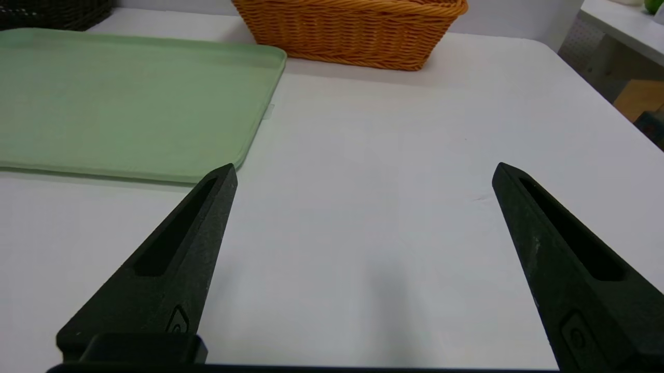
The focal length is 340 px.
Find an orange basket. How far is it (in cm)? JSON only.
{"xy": [381, 34], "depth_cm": 40.1}
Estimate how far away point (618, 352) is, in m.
0.06
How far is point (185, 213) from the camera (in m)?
0.09
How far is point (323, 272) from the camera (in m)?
0.21
